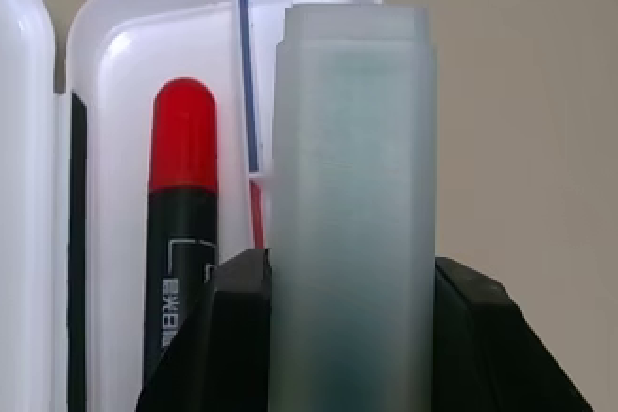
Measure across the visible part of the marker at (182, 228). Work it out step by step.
True span ≈ 1.7 cm
Endpoints: (148, 228), (216, 229)
Span in pixels = sqrt((216 - 148)^2 + (229 - 228)^2) = 68 px
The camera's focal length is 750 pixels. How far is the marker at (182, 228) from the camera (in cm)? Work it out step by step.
Depth = focal length * true span / span in pixels = 750 * 1.7 / 68 = 18.8 cm
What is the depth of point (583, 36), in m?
0.189
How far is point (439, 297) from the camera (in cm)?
10.9
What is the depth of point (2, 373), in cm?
17.5
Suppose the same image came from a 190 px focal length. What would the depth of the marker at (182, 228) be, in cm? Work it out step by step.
Depth = focal length * true span / span in pixels = 190 * 1.7 / 68 = 4.8 cm
